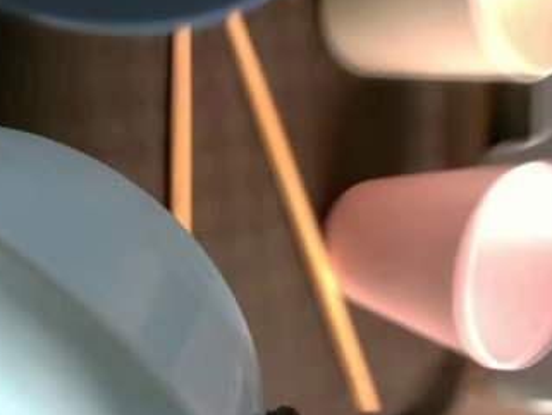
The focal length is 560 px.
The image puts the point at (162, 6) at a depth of 15.8 cm.
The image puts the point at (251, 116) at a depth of 22.9 cm.
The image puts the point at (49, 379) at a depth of 12.1 cm.
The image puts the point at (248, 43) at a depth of 21.8 cm.
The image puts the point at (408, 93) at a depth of 28.4 cm.
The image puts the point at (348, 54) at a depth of 24.5 cm.
